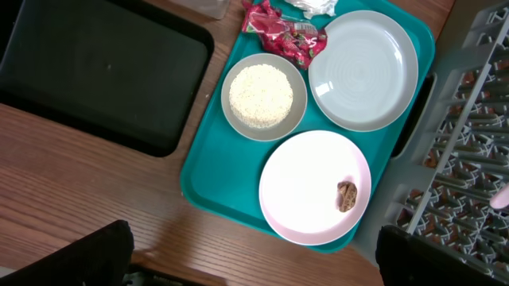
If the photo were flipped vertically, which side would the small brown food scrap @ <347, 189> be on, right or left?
right

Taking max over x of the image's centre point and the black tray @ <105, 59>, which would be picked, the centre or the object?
the centre

